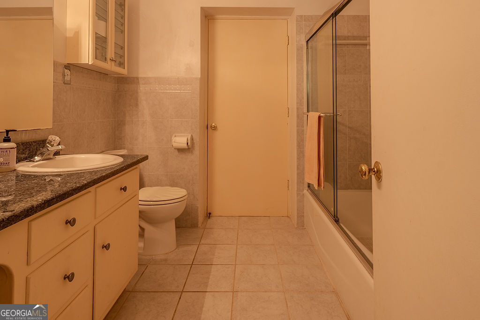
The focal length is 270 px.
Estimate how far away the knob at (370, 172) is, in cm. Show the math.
Edge pixels: (358, 171), (382, 171)
Physical size: about 7.7 cm
Size in pixels = 382 - 358 = 24 px
Distance = focal length * physical size / size in pixels = 270 * 7.7 / 24 = 86.6 cm
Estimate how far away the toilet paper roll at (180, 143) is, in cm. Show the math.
Edge pixels: (171, 143), (189, 143)
Physical size: about 16.2 cm
Size in pixels = 189 - 171 = 18 px
Distance = focal length * physical size / size in pixels = 270 * 16.2 / 18 = 243.0 cm
